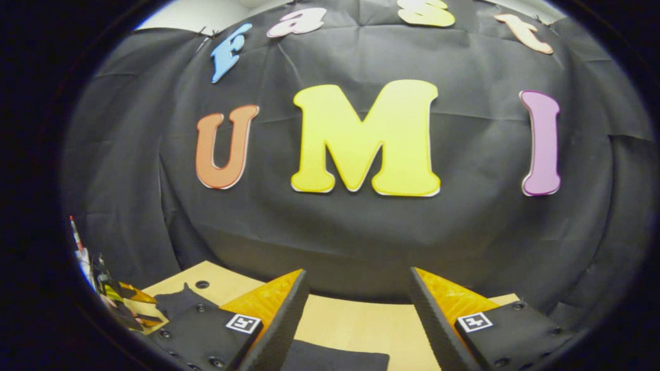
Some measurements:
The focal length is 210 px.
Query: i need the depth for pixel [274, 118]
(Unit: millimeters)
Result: 543
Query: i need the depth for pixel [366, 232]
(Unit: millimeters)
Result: 465
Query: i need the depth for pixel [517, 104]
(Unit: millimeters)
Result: 307
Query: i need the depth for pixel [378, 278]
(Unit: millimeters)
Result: 472
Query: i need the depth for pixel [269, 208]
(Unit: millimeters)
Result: 559
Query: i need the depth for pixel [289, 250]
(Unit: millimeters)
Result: 542
